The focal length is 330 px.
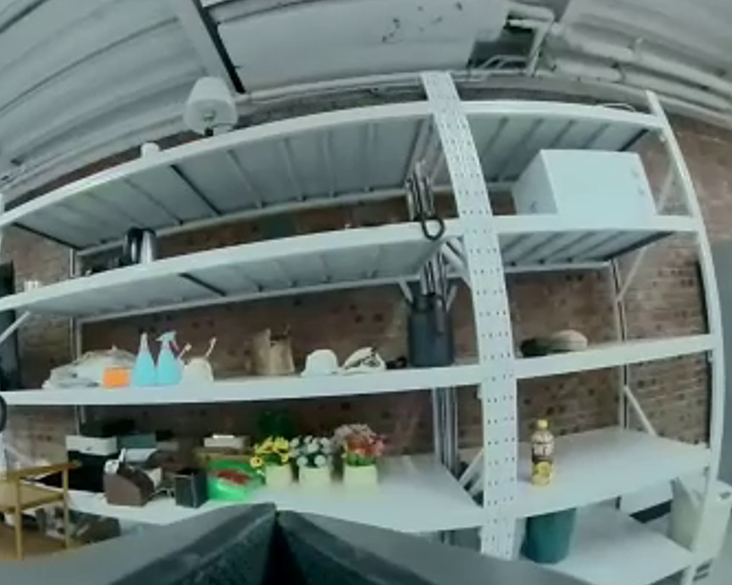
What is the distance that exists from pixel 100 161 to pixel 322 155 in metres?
1.61

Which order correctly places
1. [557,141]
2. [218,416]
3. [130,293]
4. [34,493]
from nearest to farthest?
[34,493]
[130,293]
[557,141]
[218,416]

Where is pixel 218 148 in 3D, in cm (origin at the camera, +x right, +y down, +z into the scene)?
(-47.1, -50.5, 102.5)

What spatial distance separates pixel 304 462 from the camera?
104.8cm

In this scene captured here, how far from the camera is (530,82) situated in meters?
1.79

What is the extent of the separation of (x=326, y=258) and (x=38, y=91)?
2.17 meters

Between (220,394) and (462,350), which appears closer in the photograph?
(220,394)

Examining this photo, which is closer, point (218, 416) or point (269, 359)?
point (269, 359)

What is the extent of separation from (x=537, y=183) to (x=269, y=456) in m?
1.39

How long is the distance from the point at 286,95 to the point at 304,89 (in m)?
0.10

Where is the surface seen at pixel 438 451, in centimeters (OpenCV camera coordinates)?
(35.1, 69.9, 141.2)

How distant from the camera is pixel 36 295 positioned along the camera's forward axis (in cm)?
89.9

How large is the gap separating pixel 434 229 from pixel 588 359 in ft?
1.98

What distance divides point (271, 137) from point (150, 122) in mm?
1147

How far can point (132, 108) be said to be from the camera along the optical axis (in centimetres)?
178.6

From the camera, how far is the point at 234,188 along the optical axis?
1367 millimetres

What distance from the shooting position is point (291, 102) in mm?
1734

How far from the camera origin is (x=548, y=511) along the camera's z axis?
0.87 meters

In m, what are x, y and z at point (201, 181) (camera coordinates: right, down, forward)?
(-0.653, -0.481, 1.244)

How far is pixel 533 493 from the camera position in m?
0.93

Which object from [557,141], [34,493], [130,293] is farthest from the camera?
[557,141]

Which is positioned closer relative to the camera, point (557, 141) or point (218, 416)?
point (557, 141)

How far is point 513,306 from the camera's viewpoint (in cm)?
163.5
